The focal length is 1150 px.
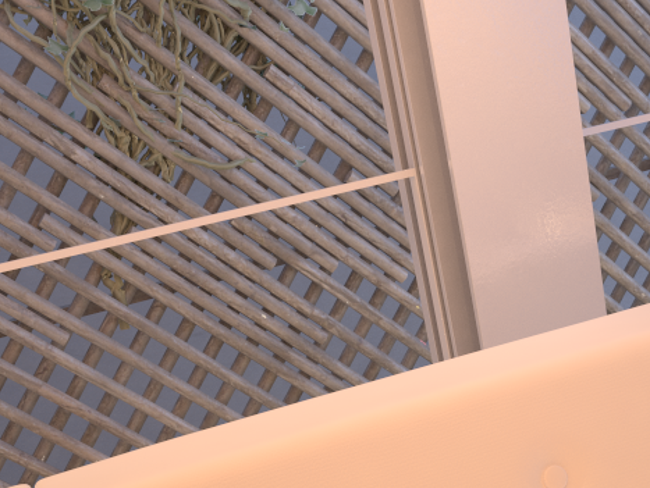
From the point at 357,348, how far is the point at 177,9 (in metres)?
0.83

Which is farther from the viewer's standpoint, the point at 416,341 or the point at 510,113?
the point at 416,341

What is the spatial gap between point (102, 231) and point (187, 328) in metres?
0.29

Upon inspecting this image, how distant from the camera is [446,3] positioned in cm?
121

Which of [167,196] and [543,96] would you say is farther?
[167,196]

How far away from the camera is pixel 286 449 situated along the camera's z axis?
2.56ft

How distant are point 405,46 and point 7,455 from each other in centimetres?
163

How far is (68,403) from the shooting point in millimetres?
2606

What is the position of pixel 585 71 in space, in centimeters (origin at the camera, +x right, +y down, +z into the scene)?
(67, -41, 315)

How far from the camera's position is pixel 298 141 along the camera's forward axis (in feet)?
14.0

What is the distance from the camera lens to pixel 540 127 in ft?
4.06

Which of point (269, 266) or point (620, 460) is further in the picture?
point (269, 266)

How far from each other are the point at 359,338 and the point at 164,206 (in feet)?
1.83

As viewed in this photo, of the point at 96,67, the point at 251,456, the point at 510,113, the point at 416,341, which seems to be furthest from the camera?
the point at 416,341

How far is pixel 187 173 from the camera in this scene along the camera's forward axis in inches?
110

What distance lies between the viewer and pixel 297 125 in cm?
290

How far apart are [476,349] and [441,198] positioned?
0.17 metres

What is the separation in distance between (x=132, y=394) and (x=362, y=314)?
1.99 feet

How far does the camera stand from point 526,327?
124 cm

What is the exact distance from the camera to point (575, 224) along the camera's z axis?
1.25 metres

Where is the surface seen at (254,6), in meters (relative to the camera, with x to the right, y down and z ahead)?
(-0.15, -0.49, 2.81)

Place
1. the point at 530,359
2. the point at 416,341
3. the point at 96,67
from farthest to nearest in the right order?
1. the point at 416,341
2. the point at 96,67
3. the point at 530,359

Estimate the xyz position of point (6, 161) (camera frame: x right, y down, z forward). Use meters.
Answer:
(-1.01, -0.23, 3.99)
